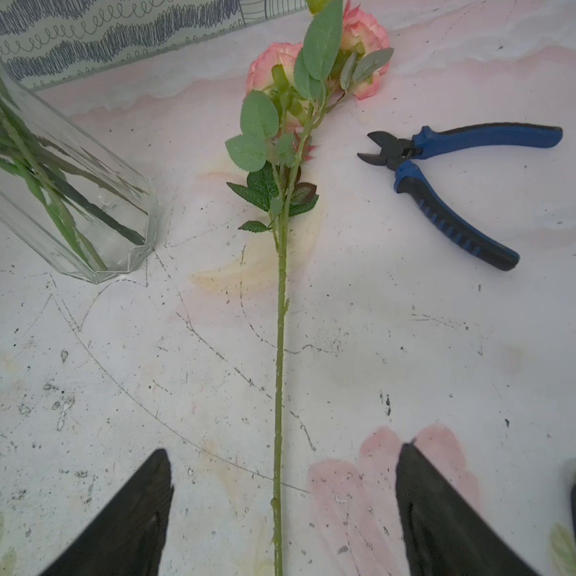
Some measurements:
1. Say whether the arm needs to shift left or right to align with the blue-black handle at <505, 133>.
right
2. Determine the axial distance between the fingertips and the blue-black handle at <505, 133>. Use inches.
8.8
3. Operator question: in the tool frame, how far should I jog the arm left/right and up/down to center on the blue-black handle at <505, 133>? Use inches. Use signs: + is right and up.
7.2, 2.8
